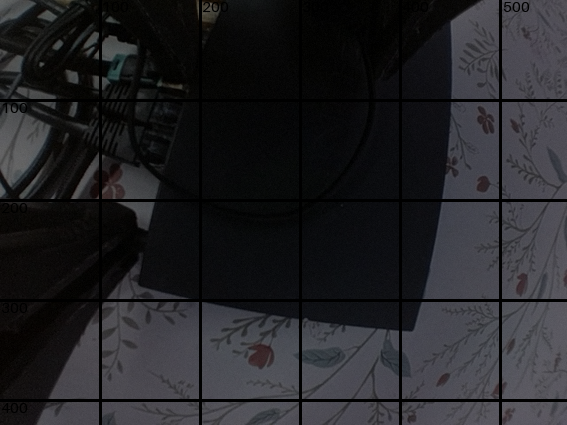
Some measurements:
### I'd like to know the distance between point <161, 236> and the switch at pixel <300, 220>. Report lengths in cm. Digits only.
4.3

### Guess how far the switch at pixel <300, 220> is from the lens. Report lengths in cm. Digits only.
9.3

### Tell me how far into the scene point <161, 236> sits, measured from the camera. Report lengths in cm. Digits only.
8.5

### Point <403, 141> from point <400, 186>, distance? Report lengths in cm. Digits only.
1.7

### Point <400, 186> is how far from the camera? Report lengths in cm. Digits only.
10.1

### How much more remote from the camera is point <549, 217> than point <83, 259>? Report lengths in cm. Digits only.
9.2

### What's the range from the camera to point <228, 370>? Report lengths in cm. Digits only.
11.4

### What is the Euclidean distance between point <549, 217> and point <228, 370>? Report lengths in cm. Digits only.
22.5

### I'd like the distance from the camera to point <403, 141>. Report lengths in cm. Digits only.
10.1

